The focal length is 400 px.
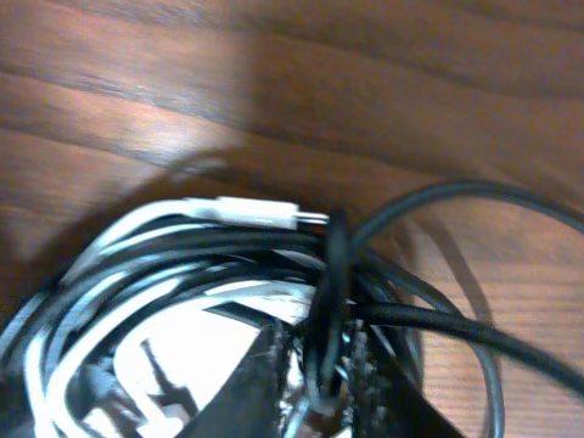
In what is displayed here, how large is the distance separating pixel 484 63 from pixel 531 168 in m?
0.033

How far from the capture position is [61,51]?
9.7 cm

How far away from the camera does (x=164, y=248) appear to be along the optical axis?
0.100 meters

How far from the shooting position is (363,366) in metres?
0.074

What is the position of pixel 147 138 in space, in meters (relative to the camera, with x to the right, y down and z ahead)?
(-0.037, -0.021, 0.104)

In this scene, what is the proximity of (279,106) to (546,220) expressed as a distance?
8.5cm

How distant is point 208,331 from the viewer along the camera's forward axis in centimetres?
11.6

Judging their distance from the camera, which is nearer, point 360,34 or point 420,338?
point 360,34

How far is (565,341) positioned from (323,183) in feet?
0.325

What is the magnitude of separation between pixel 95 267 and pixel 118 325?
1.6cm

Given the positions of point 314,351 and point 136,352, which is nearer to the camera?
point 314,351

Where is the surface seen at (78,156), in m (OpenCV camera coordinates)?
(-0.056, -0.016, 0.106)

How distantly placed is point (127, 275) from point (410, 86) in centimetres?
8.8

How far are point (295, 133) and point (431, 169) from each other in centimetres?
3.9

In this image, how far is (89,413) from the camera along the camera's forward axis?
4.65 inches

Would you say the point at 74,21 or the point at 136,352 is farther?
the point at 136,352

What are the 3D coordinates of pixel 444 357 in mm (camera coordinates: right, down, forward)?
(51, 46, 129)

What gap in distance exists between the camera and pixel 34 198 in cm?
10.9

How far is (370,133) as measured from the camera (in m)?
0.105

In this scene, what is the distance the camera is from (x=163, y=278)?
0.103 meters

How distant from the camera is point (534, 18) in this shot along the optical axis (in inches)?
3.80
